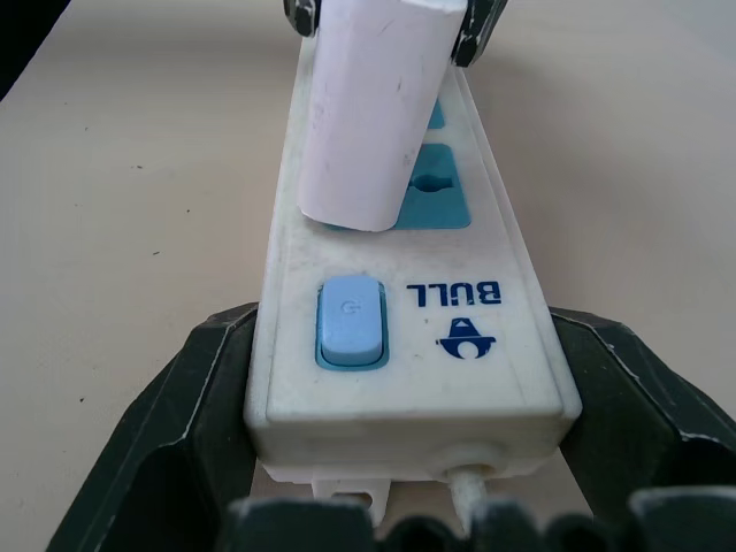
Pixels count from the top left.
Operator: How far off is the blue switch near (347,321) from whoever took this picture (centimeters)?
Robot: 7.8 cm
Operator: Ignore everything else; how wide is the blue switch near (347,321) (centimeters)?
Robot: 1.1 cm
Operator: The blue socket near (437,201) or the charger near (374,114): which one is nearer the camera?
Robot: the charger
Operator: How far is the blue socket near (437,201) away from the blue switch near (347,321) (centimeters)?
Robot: 4.0 cm
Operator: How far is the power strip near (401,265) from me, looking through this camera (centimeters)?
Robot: 9.0 cm
